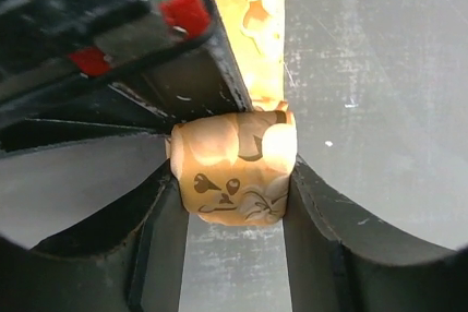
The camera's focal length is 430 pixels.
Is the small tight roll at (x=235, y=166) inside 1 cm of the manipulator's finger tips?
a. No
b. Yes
a
